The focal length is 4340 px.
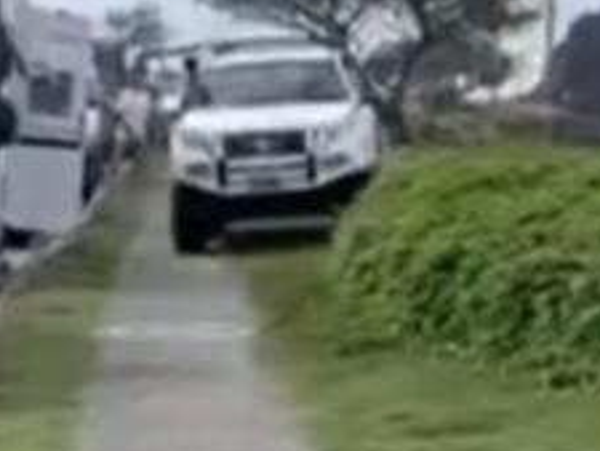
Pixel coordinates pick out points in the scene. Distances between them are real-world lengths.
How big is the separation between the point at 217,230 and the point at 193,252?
1.86 ft

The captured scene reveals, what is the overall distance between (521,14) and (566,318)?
136 feet

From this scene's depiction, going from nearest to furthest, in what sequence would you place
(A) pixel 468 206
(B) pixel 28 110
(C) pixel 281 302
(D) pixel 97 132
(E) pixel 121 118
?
(A) pixel 468 206, (C) pixel 281 302, (B) pixel 28 110, (D) pixel 97 132, (E) pixel 121 118

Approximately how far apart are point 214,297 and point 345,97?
7.78m

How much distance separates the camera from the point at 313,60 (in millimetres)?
40440

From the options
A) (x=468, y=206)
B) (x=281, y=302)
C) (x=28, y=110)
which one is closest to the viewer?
(x=468, y=206)

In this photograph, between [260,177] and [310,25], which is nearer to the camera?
[260,177]

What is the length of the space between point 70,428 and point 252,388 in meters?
2.73

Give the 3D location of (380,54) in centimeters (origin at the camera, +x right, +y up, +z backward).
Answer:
(117, 250, -6359)

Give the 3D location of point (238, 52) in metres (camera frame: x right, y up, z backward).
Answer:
(-0.58, 1.63, -40.82)

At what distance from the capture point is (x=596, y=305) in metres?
19.6

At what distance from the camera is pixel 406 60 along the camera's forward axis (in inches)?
2453

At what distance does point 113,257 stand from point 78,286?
4816 mm

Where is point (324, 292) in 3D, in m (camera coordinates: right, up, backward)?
(0.15, -0.42, -27.58)

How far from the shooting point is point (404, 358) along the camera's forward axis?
2226 centimetres

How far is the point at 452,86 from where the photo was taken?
60.4 m

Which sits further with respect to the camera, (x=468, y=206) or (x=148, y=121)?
(x=148, y=121)

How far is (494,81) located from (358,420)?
4087 centimetres

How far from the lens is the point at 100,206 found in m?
49.3

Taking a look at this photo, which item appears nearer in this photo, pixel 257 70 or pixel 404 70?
pixel 257 70

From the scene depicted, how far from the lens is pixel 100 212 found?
4784cm

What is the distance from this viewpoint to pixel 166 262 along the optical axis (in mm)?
36953

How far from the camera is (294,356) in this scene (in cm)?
2377
